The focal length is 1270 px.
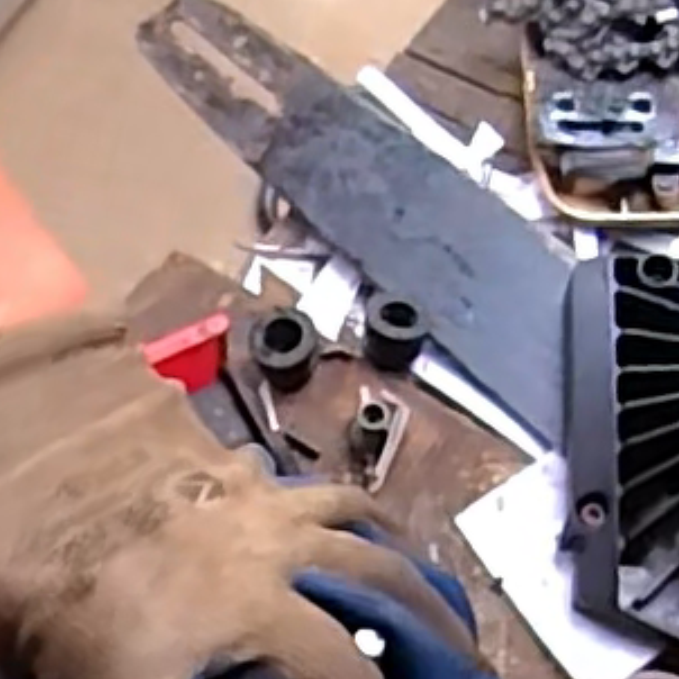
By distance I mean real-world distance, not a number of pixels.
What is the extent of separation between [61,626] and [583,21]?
36.1 cm

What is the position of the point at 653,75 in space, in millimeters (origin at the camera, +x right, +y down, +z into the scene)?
(134, -113, 529)

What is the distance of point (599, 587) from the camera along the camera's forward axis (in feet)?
1.443

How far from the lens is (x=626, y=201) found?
0.519m

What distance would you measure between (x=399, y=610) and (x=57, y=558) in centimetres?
8.1

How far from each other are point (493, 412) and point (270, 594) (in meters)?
0.215

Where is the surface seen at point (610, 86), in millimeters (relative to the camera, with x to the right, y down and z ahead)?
(116, -108, 530)

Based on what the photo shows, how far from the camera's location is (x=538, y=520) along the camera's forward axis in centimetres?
46.6

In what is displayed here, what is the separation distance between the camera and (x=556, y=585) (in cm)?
45.8

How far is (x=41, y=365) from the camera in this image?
1.011ft

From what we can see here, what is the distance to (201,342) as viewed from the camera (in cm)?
37.2

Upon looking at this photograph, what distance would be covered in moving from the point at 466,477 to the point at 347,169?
0.143m

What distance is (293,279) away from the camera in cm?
53.5

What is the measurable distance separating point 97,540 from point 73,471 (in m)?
0.020

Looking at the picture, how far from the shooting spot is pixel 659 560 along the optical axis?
43.8cm

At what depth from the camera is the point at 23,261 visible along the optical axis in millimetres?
322

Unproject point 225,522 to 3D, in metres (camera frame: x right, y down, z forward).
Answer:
(-0.025, 0.041, 0.296)
